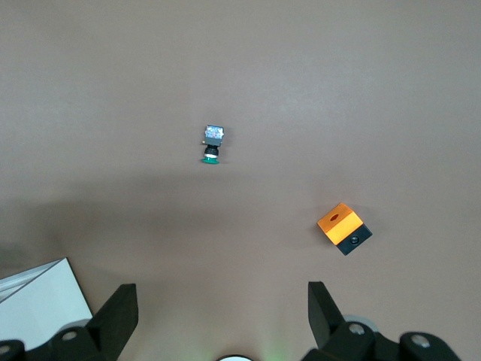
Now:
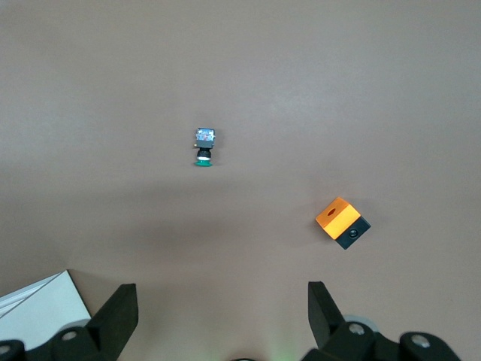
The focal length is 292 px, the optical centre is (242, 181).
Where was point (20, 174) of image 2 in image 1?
[25, 158]
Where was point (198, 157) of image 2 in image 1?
[205, 154]
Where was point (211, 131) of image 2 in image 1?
[220, 129]
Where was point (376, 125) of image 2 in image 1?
[385, 135]
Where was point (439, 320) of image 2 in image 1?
[430, 329]
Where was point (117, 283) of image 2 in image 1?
[116, 277]
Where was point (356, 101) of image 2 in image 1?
[367, 109]
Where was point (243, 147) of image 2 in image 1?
[251, 146]
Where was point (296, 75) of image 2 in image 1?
[309, 79]
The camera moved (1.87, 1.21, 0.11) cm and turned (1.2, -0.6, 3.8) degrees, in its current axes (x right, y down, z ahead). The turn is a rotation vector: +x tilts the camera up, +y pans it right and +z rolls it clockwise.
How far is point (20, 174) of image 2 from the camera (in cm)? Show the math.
Match in image 1: (25, 158)
Lens distortion: small
With the camera's turn undone = (25, 158) rotated by (-1.2, 0.6, -3.8) degrees = (29, 178)
Parallax in x = 29 - 20 = 9 px, too small to triangulate
Estimated depth ≈ 64.7 cm
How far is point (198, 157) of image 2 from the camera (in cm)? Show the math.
Match in image 1: (205, 154)
Lens distortion: small
With the camera's turn undone = (205, 154) rotated by (-1.2, 0.6, -3.8) degrees = (207, 163)
Parallax in x = 207 - 198 = 9 px, too small to triangulate
Estimated depth ≈ 61.0 cm
